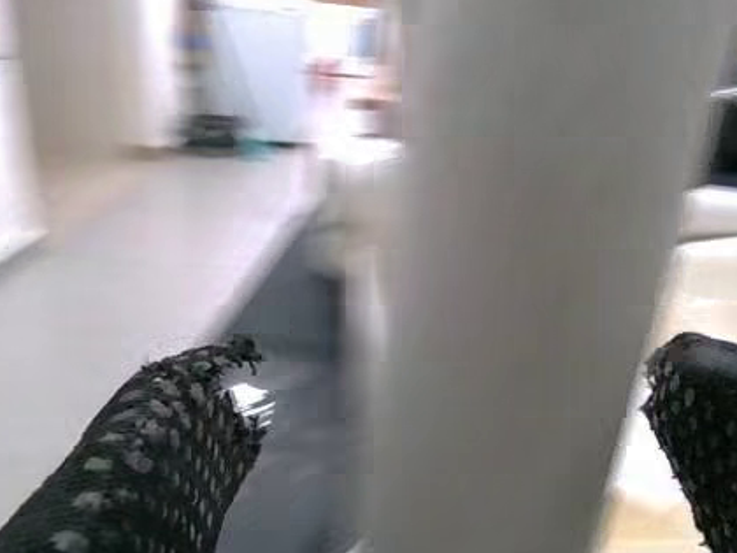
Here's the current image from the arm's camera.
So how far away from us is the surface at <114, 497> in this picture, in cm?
6.4 cm

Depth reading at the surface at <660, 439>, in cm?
8.8 cm

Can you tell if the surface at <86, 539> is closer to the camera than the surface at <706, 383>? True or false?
true

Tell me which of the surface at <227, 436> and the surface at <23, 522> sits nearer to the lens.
the surface at <23, 522>

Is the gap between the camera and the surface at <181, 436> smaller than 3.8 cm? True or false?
false

